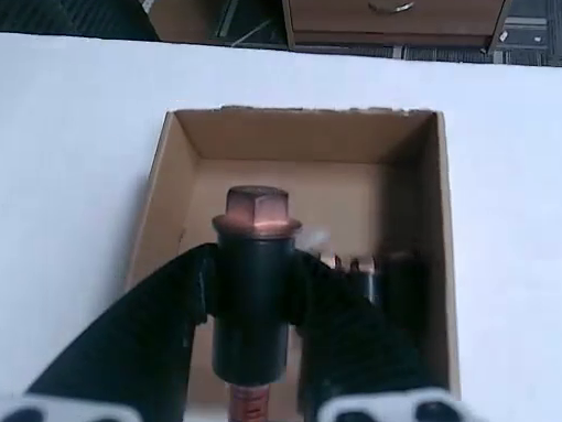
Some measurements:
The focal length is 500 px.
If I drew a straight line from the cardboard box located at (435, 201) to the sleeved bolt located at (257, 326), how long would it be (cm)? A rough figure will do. 15 cm
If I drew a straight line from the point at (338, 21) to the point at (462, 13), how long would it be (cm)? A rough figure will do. 28 cm
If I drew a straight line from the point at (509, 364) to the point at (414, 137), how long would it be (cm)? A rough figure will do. 13 cm
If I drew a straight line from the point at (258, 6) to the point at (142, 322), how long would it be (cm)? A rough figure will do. 136 cm
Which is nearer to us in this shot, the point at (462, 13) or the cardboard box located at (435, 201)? the cardboard box located at (435, 201)
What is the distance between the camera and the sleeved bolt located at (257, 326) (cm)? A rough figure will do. 13 cm
